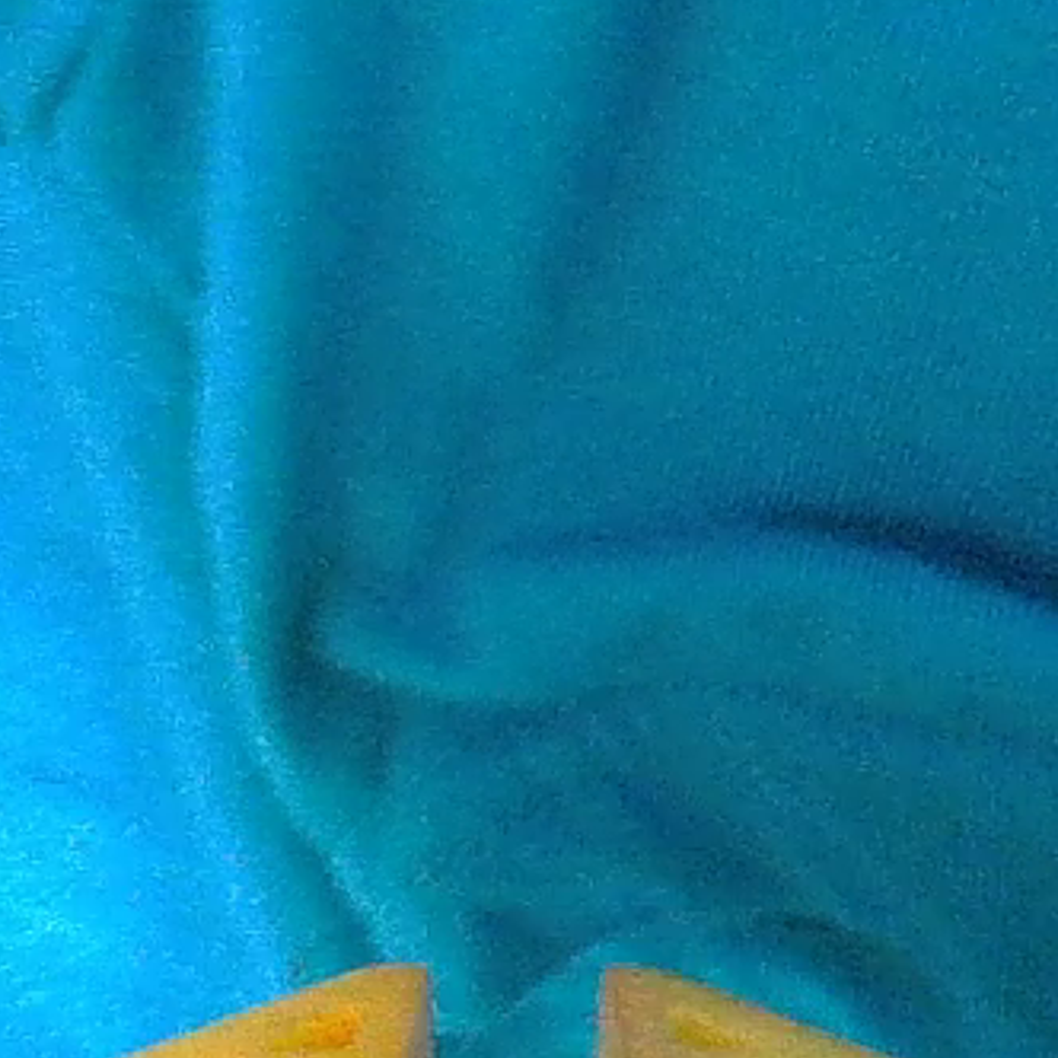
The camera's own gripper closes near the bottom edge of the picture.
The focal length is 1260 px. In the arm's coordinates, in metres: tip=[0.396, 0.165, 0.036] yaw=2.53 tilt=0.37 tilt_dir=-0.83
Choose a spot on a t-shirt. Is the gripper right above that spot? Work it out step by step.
T-shirt: pixel (536, 677)
Spot straight below the gripper: (567, 931)
Offset right in the picture ≈ -0.002 m
Offset up in the picture ≈ 0.023 m
Picture right, in the arm's axes = (cos(yaw), sin(yaw)) = (cos(2.53), sin(2.53)) = (-0.819, 0.574)
Picture up, in the arm's axes = (-sin(yaw), cos(yaw)) = (-0.574, -0.819)
Move = offset right × picture right + offset up × picture up = -0.002 × (-0.819, 0.574) + 0.023 × (-0.574, -0.819) = (-0.012, -0.020) m
Target = tip + move = (0.396, 0.165) + (-0.012, -0.020) = (0.384, 0.145) m
Length of the move = √((-0.012)² + (-0.020)²) = 0.023 m
Lined up (within 0.02 m)? 0.023 ≥ 0.02, so no
